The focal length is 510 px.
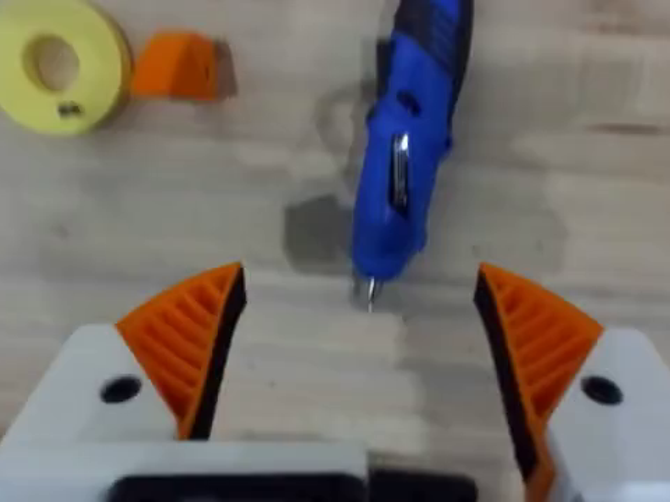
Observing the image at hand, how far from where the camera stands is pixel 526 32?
31.5cm

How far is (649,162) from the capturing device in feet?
1.083

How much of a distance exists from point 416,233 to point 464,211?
5.4 cm

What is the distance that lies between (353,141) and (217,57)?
10.3 centimetres

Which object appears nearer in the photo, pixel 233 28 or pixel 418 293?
pixel 233 28

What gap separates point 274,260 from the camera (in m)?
0.360

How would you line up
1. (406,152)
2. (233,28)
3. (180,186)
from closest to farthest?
(406,152), (233,28), (180,186)

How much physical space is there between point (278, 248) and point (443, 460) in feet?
0.685

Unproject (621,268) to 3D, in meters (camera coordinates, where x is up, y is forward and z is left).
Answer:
(-0.012, 0.349, -0.199)

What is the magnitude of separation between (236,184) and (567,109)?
223 millimetres

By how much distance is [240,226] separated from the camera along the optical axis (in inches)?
13.99

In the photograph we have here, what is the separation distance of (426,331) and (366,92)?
172mm

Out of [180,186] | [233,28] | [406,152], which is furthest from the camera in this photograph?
[180,186]

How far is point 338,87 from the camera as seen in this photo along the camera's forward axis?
329 mm

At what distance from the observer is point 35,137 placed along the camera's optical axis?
1.139 ft

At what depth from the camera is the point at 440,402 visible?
1.255ft

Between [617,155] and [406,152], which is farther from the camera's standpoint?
[617,155]

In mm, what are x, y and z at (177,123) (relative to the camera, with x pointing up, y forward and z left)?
(85, 340, 104)

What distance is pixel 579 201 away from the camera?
0.339 metres

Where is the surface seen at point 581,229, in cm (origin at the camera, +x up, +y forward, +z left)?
(1.5, 34.4, -16.8)

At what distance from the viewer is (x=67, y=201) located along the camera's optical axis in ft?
1.171

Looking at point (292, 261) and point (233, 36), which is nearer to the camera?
point (233, 36)

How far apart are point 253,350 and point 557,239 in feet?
0.755
